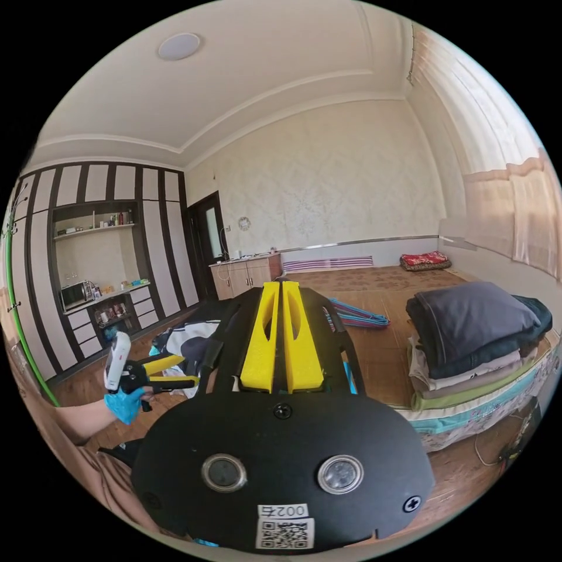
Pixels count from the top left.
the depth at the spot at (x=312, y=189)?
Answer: 2.54 m
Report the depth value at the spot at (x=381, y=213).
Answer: 2.21 m
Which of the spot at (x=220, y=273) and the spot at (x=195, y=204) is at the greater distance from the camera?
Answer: the spot at (x=195, y=204)
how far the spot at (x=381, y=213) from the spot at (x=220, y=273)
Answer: 3.10 m
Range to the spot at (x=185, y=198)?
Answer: 3.67 m
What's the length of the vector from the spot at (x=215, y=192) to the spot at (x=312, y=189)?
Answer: 2.29 m
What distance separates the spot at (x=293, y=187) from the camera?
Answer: 2.66 m
